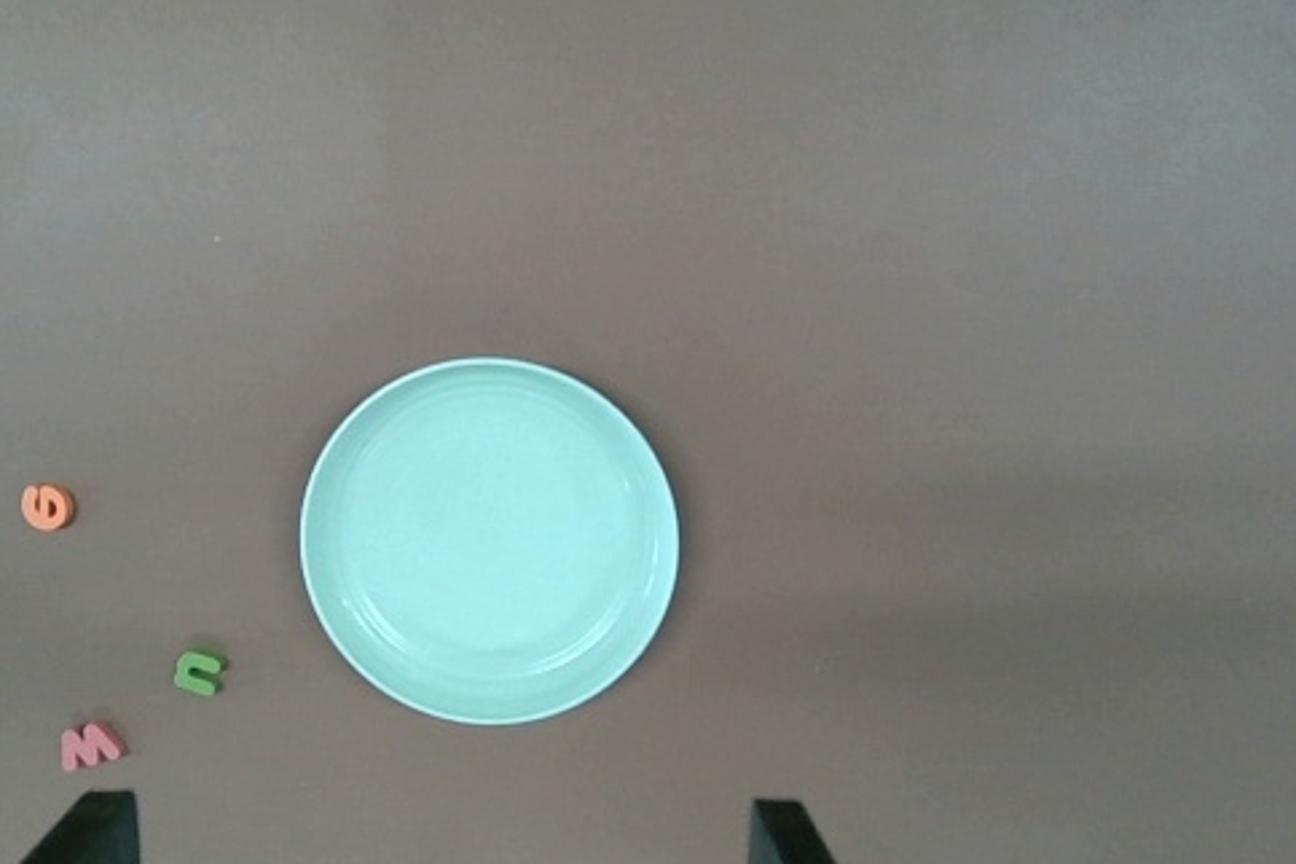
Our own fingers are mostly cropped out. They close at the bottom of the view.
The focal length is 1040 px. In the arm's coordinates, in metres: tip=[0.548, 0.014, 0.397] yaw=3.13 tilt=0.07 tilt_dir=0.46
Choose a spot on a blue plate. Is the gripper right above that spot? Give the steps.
Blue plate: at (489, 513)
Going straight down, the gripper lands at: (543, 446)
Offset right in the picture ≈ -0.030 m
Offset up in the picture ≈ -0.036 m
Picture right, in the arm's axes = (cos(yaw), sin(yaw)) = (cos(3.13), sin(3.13)) = (-1.000, 0.012)
Picture up, in the arm's axes = (-sin(yaw), cos(yaw)) = (-0.012, -1.000)
Move = offset right × picture right + offset up × picture up = -0.030 × (-1.000, 0.012) + (-0.036) × (-0.012, -1.000) = (0.030, 0.036) m
Target = tip + move = (0.548, 0.014) + (0.030, 0.036) = (0.578, 0.050) m
Length of the move = √(0.030² + 0.036²) = 0.047 m
Lined up (within 0.02 m)? 0.047 ≥ 0.02, so no
